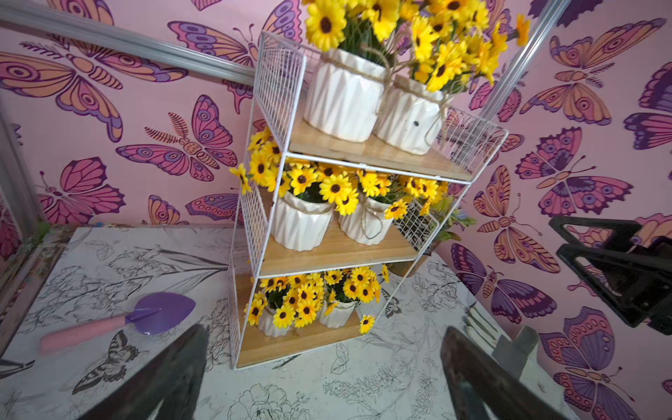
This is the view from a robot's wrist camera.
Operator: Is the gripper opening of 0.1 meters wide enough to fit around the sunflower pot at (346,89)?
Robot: Yes.
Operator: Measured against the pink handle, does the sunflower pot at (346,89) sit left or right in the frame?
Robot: right
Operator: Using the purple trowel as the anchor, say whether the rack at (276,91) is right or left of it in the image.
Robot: right
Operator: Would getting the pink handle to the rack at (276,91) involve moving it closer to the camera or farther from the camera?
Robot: closer
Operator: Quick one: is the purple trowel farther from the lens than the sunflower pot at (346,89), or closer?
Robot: farther
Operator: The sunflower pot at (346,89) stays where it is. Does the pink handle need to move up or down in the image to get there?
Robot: up
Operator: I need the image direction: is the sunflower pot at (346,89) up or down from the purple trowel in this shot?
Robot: up
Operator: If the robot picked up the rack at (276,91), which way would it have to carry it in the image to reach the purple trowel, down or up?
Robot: down
